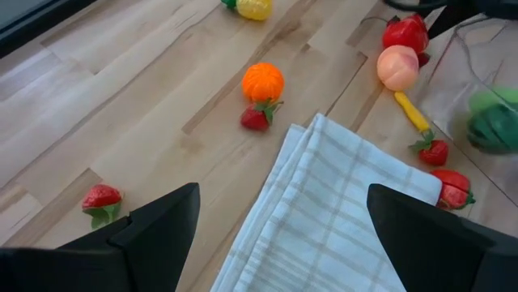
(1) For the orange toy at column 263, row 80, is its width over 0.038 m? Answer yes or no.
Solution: Yes
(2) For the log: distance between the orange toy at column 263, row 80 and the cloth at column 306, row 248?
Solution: 0.193 m
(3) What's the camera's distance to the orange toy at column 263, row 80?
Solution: 0.314 m
